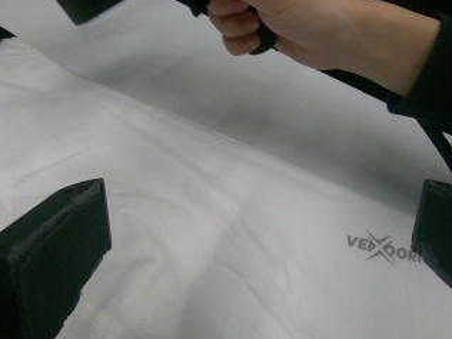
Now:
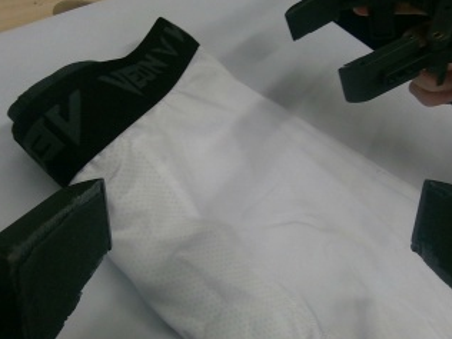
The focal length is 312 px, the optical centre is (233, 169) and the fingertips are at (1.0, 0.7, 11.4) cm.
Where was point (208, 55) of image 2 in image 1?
[23, 44]
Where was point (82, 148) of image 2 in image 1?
out of view
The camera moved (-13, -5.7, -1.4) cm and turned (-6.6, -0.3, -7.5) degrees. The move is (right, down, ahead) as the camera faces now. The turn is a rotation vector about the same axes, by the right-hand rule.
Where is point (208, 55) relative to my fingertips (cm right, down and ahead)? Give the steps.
Same point in image 1: (23, 44)
Lens distortion: small
With the camera's turn undone = (23, 44) rotated by (6.6, 0.3, 7.5) degrees = (34, -28)
Shift in x = 34 - 208 = -174 px
Pixels from centre = 34 - 233 = -199 px
Depth = (focal length × move right - pixels from centre × move ahead) / shift = (312 × (-13) - (-199) × (-1.4)) / (-174) = (-4056 - 278.6) / (-174) = -4334.6 / (-174) = 24.9 cm
Right of the camera = (x - centre x) × depth / focal length = (208 - 233) × 24.9 / 312 = -2.0 cm
Down from the camera = (y - centre y) × depth / focal length = (55 - 169) × 24.9 / 312 = -9.1 cm
From the fingertips = (right, down, depth) - fingertips = (-2.0, -9.1, 24.9) - (1.0, 0.7, 11.4) = (-3.0, -9.8, 13.5) cm
Between the fingers? no
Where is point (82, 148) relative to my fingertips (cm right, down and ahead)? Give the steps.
Same point in image 1: out of view, so can't triangulate
Depth by eye ≈ 14.1 cm
Right of the camera = (x - centre x) × depth / focal length = (82 - 233) × 14.1 / 312 = -6.8 cm
Down from the camera = (y - centre y) × depth / focal length = (148 - 169) × 14.1 / 312 = -0.9 cm
From the fingertips = (right, down, depth) - fingertips = (-6.8, -0.9, 14.1) - (1.0, 0.7, 11.4) = (-7.8, -1.6, 2.7) cm
Between the fingers? no
